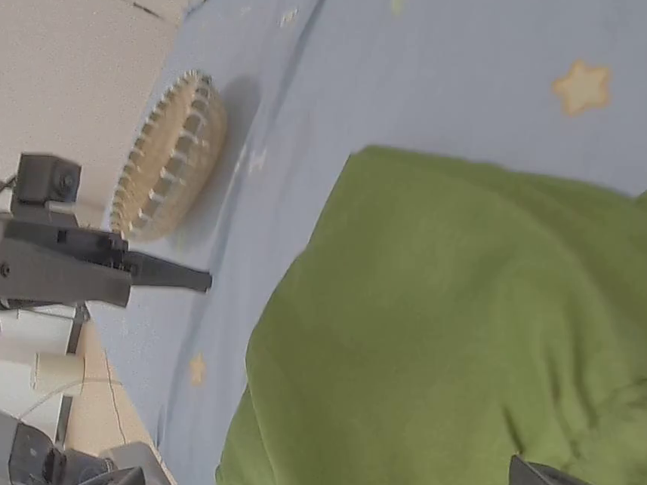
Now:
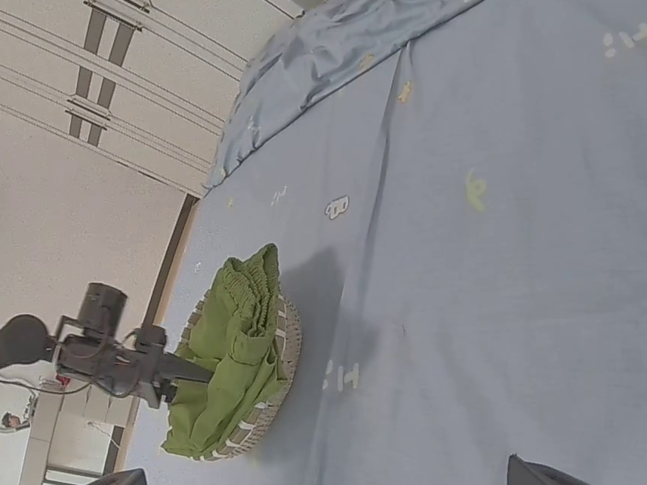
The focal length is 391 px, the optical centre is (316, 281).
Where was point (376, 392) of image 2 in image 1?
[276, 172]
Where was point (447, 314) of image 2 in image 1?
[345, 99]
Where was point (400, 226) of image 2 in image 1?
[330, 28]
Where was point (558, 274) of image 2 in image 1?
[443, 61]
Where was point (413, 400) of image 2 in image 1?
[301, 176]
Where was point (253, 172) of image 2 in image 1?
out of view
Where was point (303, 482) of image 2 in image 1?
[208, 258]
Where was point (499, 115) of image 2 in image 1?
out of view
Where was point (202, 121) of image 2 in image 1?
out of view
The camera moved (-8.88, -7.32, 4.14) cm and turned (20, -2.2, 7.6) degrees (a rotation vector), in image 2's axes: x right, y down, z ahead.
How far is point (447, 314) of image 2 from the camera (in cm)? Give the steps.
In image 1: (345, 99)
Lens distortion: too large to triangulate
Estimated depth ~ 33.4 cm
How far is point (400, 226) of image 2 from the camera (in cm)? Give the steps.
In image 1: (330, 28)
Lens distortion: too large to triangulate
Estimated depth ~ 42.7 cm
